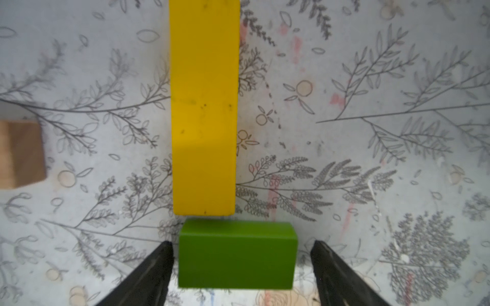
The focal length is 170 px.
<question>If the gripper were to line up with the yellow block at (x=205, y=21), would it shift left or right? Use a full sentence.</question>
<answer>Relative to the end effector, the yellow block at (x=205, y=21) falls on the left.</answer>
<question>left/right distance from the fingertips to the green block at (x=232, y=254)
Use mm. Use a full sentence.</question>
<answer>With respect to the gripper tips, the lateral displacement of the green block at (x=232, y=254) is 6 millimeters to the left.</answer>
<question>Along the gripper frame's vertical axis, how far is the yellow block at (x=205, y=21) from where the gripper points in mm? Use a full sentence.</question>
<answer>In the gripper's frame, the yellow block at (x=205, y=21) sits relative to its pointing line, up or down, at 101 millimeters up.</answer>
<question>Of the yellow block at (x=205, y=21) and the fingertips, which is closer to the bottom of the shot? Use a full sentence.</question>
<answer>The fingertips are nearer the bottom of the shot than the yellow block at (x=205, y=21).</answer>
